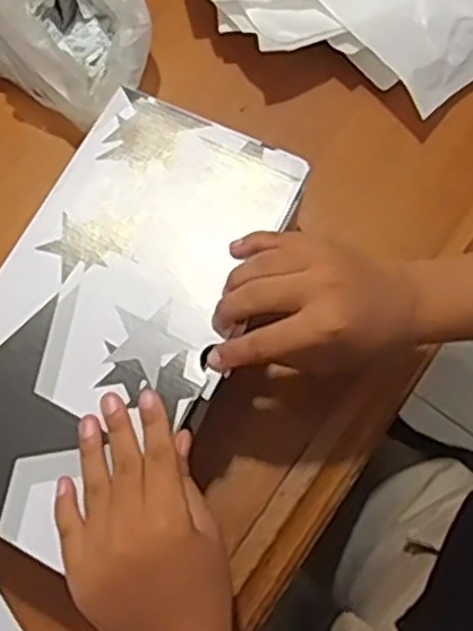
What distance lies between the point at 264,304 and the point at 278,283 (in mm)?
15

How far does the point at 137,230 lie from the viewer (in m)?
0.491

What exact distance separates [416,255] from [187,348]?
219 mm

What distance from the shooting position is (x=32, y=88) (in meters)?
0.578

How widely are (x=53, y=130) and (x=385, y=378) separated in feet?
1.066

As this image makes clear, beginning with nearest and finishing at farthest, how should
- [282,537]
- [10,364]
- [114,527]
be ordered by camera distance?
[114,527], [10,364], [282,537]

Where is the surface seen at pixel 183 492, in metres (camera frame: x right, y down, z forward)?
(-0.029, 0.094, 0.440)

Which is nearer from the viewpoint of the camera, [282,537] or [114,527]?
[114,527]

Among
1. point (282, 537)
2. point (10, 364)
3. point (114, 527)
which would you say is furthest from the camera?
point (282, 537)

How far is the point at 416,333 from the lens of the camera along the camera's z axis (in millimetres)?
462

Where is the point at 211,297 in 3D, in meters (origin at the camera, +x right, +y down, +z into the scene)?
(-0.016, -0.012, 0.481)

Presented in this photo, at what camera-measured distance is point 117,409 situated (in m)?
0.456

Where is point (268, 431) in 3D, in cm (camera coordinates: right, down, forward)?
(2.2, 7.8, 56.2)

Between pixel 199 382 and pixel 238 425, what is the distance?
102 millimetres

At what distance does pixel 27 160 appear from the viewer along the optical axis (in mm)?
615

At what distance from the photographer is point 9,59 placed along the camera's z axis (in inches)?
22.53

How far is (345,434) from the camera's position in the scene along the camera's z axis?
56.5 centimetres

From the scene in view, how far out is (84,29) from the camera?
0.609 metres

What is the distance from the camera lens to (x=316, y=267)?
448 mm

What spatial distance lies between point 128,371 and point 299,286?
0.114m

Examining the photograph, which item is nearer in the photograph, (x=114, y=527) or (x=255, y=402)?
(x=114, y=527)

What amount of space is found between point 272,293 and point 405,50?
0.874ft
